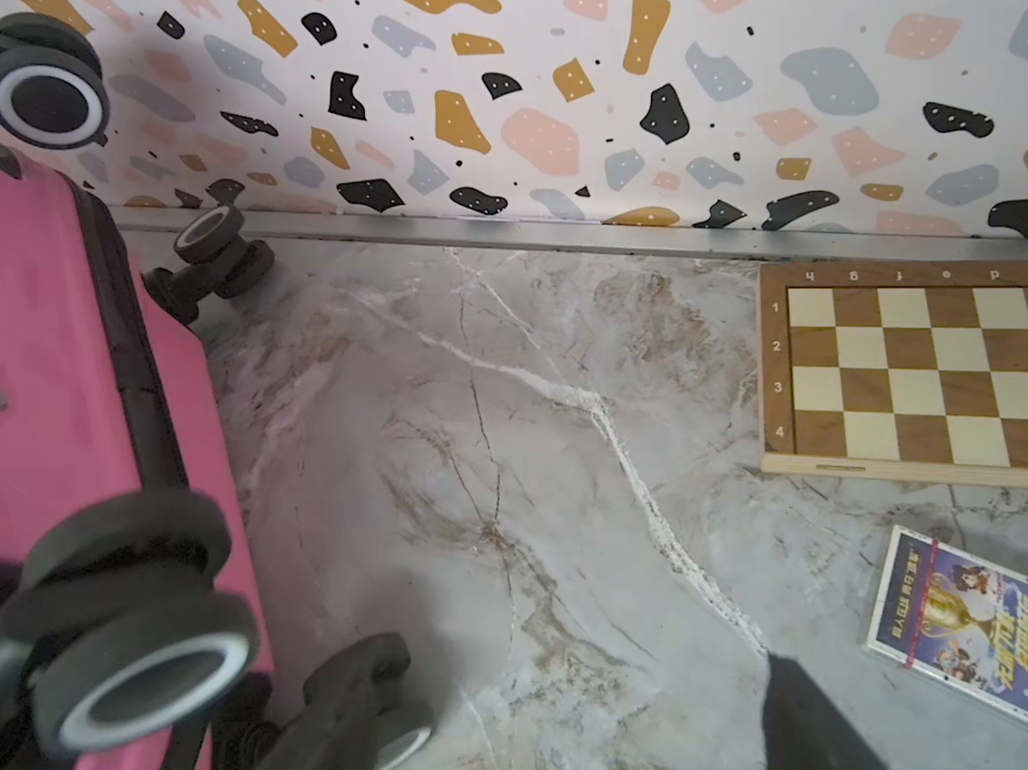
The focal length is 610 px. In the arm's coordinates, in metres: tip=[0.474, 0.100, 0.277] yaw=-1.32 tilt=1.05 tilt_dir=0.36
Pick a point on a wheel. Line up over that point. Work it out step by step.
Wheel: pixel (44, 88)
Going straight down, the gripper lands at: (662, 748)
Offset right in the image ≈ -0.266 m
Offset up in the image ≈ 0.246 m
Image right, in the arm's axes = (cos(yaw), sin(yaw)) = (cos(-1.32), sin(-1.32)) = (0.248, -0.969)
Image up, in the arm's axes = (-sin(yaw), cos(yaw)) = (0.969, 0.248)
Move = offset right × image right + offset up × image up = -0.266 × (0.248, -0.969) + 0.246 × (0.969, 0.248) = (0.172, 0.319) m
New position = tip + move = (0.474, 0.100) + (0.172, 0.319) = (0.646, 0.419) m
Length of the move = √(0.172² + 0.319²) = 0.362 m
Already lined up (within 0.02 m)? 0.362 ≥ 0.02, so no
